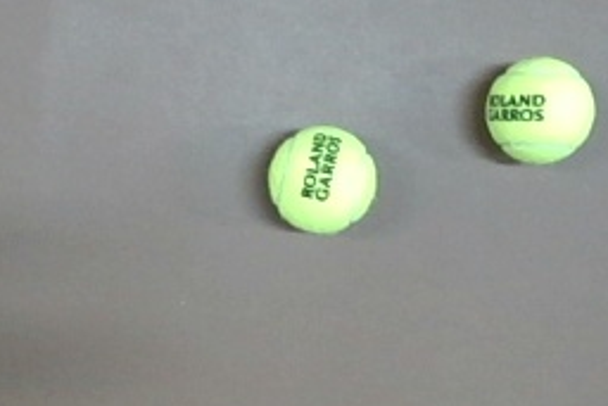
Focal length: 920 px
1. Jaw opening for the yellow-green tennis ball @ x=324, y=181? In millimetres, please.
about 66mm
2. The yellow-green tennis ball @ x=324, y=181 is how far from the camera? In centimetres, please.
about 56.0cm
